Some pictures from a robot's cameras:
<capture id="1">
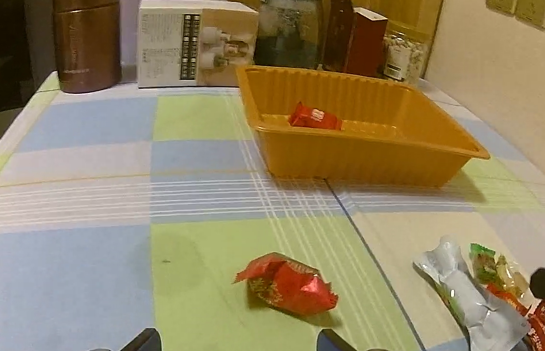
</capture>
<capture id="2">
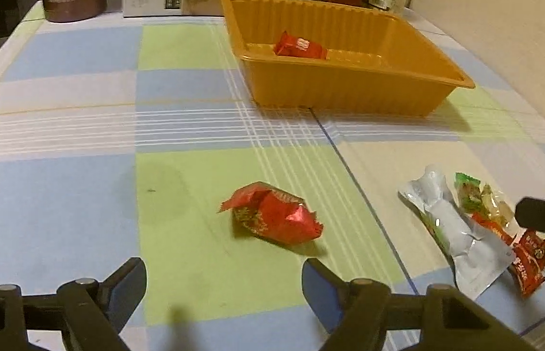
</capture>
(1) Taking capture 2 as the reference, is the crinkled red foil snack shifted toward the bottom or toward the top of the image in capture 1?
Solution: toward the bottom
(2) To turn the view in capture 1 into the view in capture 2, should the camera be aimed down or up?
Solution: down
